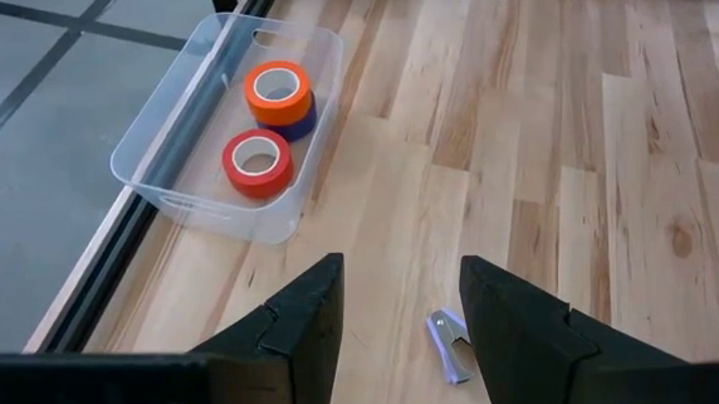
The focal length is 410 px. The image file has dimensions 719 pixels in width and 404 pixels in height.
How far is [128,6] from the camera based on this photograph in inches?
73.42

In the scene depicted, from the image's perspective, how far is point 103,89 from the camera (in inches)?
63.22

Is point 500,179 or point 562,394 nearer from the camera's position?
point 562,394

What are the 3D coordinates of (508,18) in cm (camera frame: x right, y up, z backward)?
(19.2, 23.6, -52.1)

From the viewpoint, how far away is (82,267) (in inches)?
13.61

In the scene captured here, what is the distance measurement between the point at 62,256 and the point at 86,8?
124.2 cm

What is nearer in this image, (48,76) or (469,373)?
(469,373)

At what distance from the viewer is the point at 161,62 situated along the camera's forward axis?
1.68 metres

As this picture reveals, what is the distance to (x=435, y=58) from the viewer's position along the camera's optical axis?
483mm

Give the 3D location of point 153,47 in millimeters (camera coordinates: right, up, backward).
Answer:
(-860, 647, -1727)

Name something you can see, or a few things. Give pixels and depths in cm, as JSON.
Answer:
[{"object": "silvery claw-shaped stapler remover", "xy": [449, 346], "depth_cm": 30.7}, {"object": "red tape roll", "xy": [258, 160], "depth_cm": 39.7}, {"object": "orange roll", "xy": [279, 92], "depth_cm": 40.1}]

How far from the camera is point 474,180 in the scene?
0.40m

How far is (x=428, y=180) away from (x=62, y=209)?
4.599 ft

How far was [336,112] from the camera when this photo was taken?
17.13 inches

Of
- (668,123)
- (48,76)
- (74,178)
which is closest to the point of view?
(668,123)

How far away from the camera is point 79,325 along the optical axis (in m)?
0.32

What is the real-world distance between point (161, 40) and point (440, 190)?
1763 mm

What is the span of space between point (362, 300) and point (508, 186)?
0.595 feet
